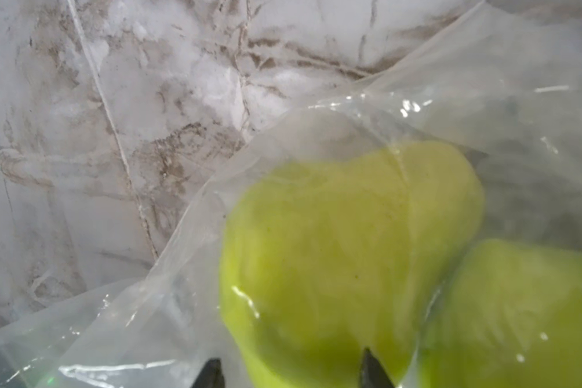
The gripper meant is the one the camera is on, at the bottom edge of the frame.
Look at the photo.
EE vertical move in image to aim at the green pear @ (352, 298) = Up
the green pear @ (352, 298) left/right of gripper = Right
